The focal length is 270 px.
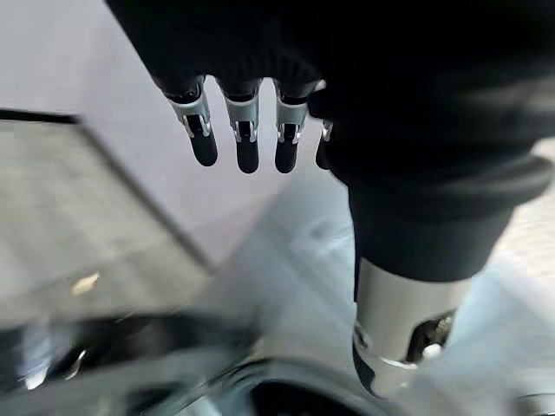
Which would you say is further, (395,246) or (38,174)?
(38,174)

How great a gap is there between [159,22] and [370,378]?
0.398ft

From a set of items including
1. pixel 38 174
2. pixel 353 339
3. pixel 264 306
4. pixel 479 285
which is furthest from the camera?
pixel 38 174

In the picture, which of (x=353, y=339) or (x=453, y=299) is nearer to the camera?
(x=453, y=299)

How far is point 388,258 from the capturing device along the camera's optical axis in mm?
75

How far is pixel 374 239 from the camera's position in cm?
7.6

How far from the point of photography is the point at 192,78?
8.4 centimetres

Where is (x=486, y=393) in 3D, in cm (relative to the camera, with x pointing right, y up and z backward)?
(19.1, -16.0, -25.1)

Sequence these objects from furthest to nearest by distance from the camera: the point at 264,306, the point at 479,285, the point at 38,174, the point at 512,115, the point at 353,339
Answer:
the point at 38,174, the point at 264,306, the point at 479,285, the point at 353,339, the point at 512,115

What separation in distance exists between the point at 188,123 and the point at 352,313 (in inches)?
10.75

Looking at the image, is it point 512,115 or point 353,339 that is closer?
point 512,115

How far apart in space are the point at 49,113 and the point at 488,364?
149.2cm

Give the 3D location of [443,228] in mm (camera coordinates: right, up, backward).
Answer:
(38, -1, -64)

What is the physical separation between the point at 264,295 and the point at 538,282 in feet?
0.965

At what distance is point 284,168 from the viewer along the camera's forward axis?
0.201 metres

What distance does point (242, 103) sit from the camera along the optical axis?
0.146 meters

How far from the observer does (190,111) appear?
0.134 m

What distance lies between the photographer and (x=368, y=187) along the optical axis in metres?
0.068

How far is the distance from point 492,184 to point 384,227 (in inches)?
0.96

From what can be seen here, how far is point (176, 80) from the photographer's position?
84mm

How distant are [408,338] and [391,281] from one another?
17mm

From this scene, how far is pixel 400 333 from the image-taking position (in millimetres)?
77

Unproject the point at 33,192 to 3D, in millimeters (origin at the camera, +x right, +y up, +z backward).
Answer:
(-782, 96, -845)
